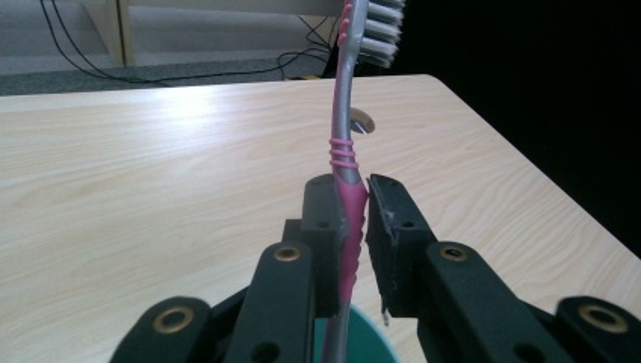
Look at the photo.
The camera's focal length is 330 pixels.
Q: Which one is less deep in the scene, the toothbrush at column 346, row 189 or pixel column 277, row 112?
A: toothbrush at column 346, row 189
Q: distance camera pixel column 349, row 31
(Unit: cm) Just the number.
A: 9.8
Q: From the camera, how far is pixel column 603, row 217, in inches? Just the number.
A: 25.7
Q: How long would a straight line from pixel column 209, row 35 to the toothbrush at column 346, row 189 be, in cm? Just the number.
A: 178.5
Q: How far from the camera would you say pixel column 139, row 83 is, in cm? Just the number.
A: 124.1
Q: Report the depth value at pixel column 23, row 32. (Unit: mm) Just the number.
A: 1195
